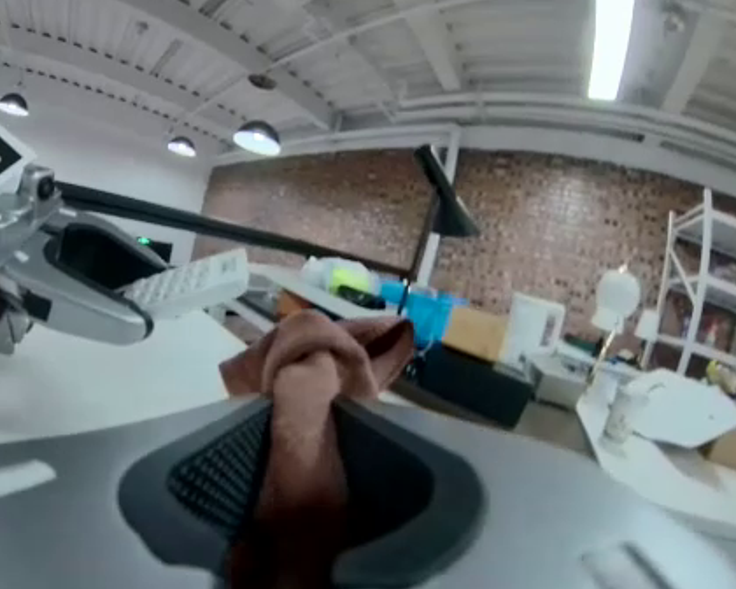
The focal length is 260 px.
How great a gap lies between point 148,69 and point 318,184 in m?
3.234

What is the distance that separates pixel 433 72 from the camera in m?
2.166

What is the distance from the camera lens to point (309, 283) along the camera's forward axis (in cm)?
77.1

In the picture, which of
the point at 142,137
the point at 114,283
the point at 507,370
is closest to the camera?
the point at 114,283

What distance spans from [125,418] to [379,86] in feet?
10.382

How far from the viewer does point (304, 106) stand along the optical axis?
280.3 cm

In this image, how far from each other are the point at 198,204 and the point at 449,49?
556.6cm

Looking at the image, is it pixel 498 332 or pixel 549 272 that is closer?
pixel 498 332

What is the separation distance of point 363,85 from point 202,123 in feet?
12.300

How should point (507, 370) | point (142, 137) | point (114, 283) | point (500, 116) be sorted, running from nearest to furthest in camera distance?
point (114, 283), point (507, 370), point (500, 116), point (142, 137)

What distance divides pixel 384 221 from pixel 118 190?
5.035 metres

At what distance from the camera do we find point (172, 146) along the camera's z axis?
3.485 m

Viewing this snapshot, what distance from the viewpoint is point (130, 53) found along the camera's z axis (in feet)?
5.720

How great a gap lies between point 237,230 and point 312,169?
3047 mm

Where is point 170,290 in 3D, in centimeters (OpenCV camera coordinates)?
(-13.1, -0.1, 14.6)

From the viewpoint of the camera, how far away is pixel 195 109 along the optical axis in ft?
9.892

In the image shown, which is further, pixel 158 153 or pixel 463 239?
pixel 158 153

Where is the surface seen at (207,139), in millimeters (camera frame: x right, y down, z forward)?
(-3404, -3446, 4515)

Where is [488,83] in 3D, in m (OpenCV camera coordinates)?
(1.298, -2.007, 2.142)

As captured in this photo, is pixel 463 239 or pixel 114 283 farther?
pixel 463 239

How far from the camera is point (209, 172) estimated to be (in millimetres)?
4848

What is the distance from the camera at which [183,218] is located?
0.796 metres

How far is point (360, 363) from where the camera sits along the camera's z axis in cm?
12.3
